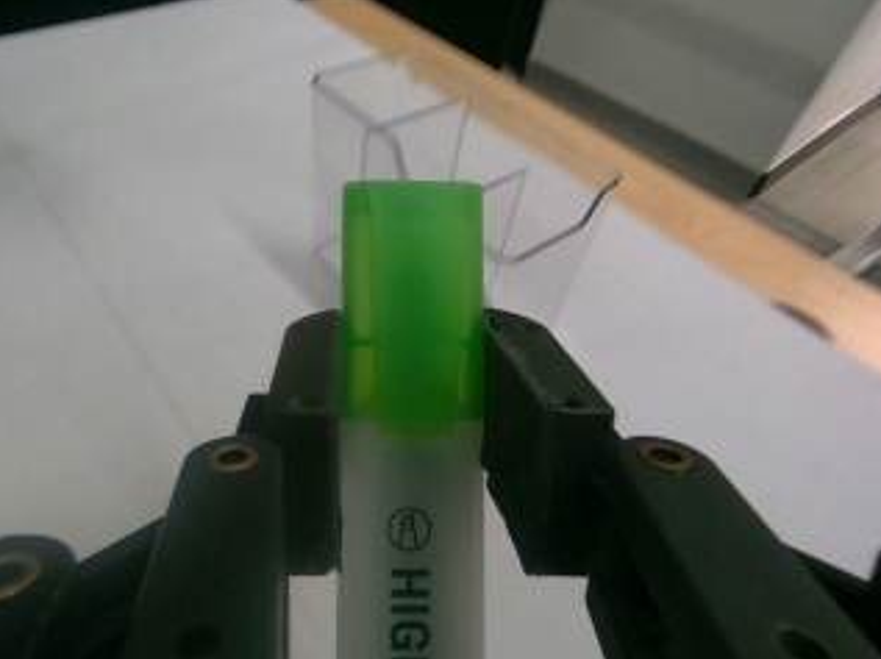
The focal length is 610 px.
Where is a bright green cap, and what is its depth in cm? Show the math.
Position in the image: (412, 329)
Edge pixels: (412, 182), (412, 435)
Span in the image = 435 - 182 = 253 px
Physical span: about 3.9 cm
Depth = focal length * physical span / span in the image = 610 * 3.9 / 253 = 9.4 cm
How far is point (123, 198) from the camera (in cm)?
36.6
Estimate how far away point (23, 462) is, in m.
0.246
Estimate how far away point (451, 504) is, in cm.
9.2
